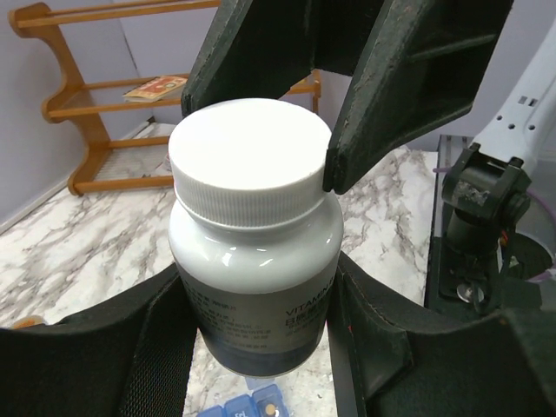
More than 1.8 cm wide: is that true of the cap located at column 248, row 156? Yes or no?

Yes.

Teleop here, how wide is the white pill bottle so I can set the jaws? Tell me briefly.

It's about 4.7 cm across.

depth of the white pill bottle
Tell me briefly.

It's roughly 7.6 cm from the lens.

